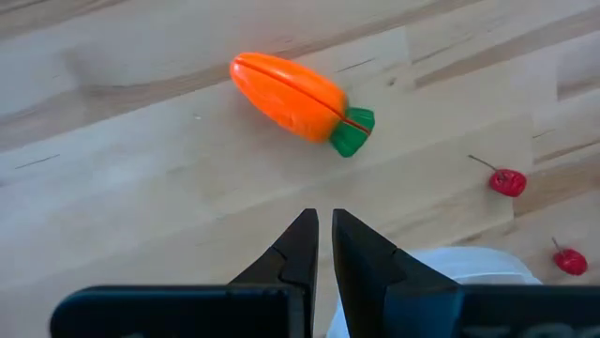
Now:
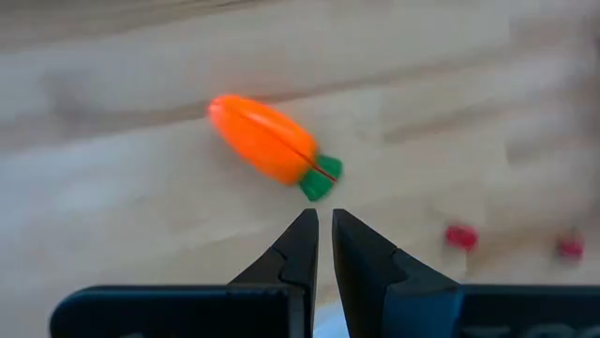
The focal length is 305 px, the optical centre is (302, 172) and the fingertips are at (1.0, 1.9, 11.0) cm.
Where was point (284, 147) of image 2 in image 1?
[312, 103]
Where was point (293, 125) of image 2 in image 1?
[319, 78]
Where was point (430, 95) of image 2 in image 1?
[462, 28]
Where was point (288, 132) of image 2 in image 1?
[314, 87]
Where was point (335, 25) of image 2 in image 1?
out of view
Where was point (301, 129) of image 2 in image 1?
[327, 81]
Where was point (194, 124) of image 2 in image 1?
[218, 88]
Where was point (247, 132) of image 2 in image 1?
[273, 91]
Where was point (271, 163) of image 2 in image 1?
[299, 121]
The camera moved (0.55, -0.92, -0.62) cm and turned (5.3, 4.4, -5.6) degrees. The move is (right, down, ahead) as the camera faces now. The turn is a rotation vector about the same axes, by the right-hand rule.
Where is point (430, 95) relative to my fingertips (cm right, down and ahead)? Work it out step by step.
Same point in image 1: (462, 28)
Lens distortion: small, but there's too little parallax to triangulate reliably
Depth by eye ≈ 22.0 cm
Right of the camera = (x - centre x) * depth / focal length = (430 - 302) * 22.0 / 305 = 9.2 cm
Down from the camera = (y - centre y) * depth / focal length = (95 - 172) * 22.0 / 305 = -5.6 cm
Offset = (right, down, depth) - fingertips = (9.2, -5.6, 22.0) - (1.0, 1.9, 11.0) = (8.2, -7.5, 11.0) cm
Would closing now pinch that exact spot? no
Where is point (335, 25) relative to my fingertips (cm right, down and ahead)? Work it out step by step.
Same point in image 1: out of view, so can't triangulate
Depth by eye ≈ 19.7 cm
Right of the camera = (x - centre x) * depth / focal length = (335 - 302) * 19.7 / 305 = 2.1 cm
Down from the camera = (y - centre y) * depth / focal length = (25 - 172) * 19.7 / 305 = -9.5 cm
Offset = (right, down, depth) - fingertips = (2.1, -9.5, 19.7) - (1.0, 1.9, 11.0) = (1.1, -11.4, 8.7) cm
Would closing now pinch that exact spot? no
